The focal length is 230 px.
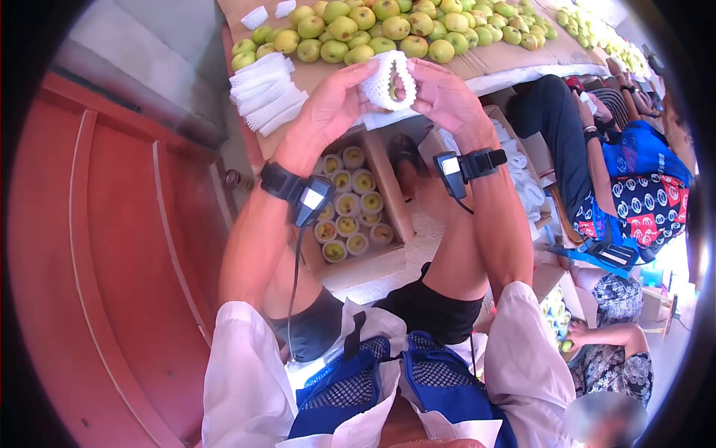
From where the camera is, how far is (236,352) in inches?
7.93

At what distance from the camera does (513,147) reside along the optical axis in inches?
21.42

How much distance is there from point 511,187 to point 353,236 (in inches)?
22.23

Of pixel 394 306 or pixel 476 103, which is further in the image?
pixel 394 306

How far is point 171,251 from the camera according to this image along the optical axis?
0.460 m

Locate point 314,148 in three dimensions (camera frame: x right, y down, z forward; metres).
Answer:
(-0.053, -0.106, 0.276)

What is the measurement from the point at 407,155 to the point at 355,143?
0.643 ft

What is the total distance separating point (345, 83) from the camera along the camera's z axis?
0.230 metres

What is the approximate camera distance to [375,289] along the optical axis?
2.682 ft

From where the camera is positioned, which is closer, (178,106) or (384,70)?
(384,70)

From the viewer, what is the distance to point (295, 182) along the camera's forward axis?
0.898 ft

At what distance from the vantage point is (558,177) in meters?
0.473

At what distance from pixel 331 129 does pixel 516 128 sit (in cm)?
66.0

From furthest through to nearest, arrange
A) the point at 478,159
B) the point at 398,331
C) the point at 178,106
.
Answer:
1. the point at 178,106
2. the point at 398,331
3. the point at 478,159

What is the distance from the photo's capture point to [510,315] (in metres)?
0.231

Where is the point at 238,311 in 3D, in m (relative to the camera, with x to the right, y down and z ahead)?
(-0.147, 0.100, 0.248)

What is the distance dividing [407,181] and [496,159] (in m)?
0.437

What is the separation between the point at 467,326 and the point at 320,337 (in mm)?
302

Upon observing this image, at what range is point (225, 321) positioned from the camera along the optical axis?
0.772ft

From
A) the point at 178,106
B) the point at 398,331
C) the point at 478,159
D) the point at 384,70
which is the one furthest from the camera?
the point at 178,106

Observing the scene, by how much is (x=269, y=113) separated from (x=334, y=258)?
1.634ft

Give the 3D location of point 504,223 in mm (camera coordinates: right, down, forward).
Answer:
(207, -12, 269)
